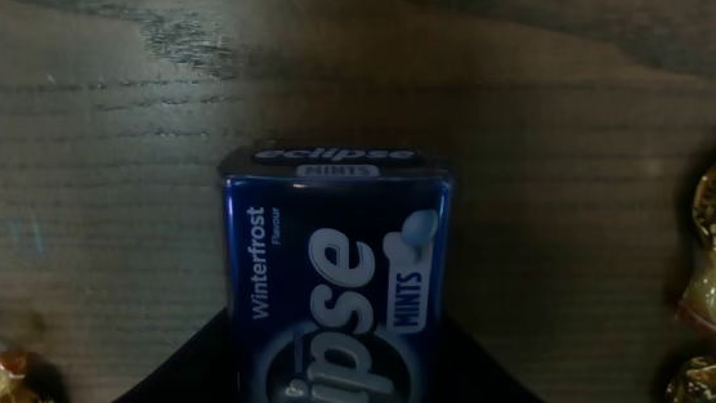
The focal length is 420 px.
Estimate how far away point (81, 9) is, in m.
0.081
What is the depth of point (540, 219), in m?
0.094
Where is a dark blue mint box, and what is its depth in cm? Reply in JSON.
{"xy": [335, 277], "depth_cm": 6.9}
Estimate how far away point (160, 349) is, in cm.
10.3
